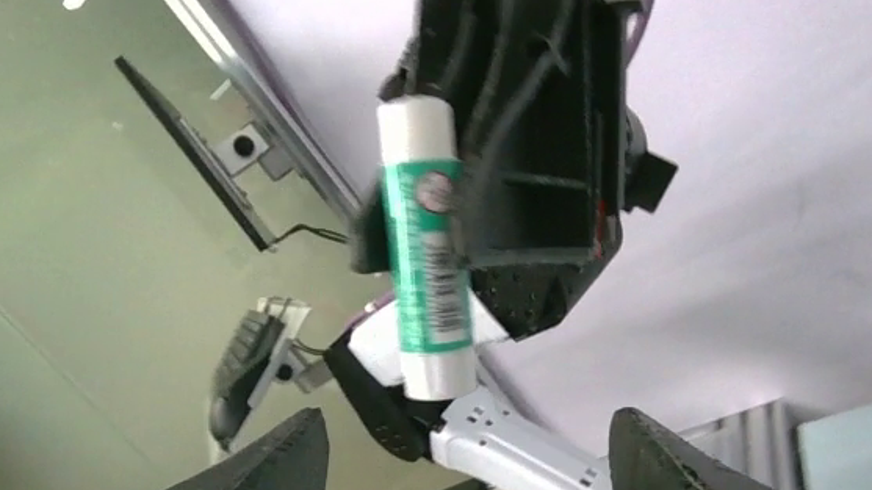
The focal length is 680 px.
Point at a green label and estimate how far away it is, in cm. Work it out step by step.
Location: (432, 309)
Edges: (420, 161), (435, 351)
Size in pixels = √((435 - 420)² + (351 - 161)²) = 191 px
Real size ≈ 4.6 cm
Depth = focal length × real size / size in pixels = 680 × 4.6 / 191 = 16.4 cm
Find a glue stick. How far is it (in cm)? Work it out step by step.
Location: (420, 154)
Edges: (414, 95), (440, 400)
Size in pixels = √((440 - 414)² + (400 - 95)²) = 306 px
Real size ≈ 7.5 cm
Depth = focal length × real size / size in pixels = 680 × 7.5 / 306 = 16.7 cm
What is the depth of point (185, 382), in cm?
125.9
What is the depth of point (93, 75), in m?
0.969
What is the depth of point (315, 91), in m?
0.705
